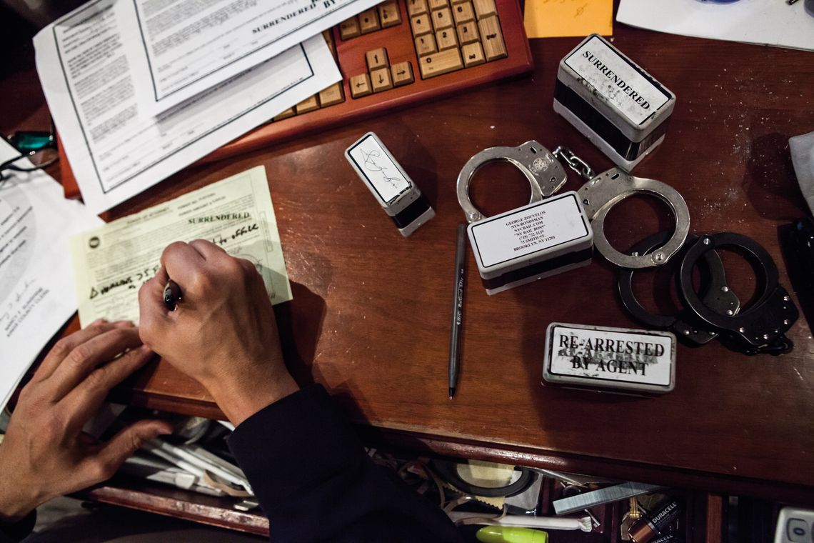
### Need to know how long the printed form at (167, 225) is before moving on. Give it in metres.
0.183 metres

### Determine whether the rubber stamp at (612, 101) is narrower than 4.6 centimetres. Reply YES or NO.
NO

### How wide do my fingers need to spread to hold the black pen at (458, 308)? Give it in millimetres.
7 millimetres

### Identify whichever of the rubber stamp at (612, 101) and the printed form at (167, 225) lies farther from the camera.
The printed form

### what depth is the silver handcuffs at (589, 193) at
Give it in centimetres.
55.4 centimetres

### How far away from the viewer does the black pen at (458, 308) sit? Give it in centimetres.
55.4 centimetres

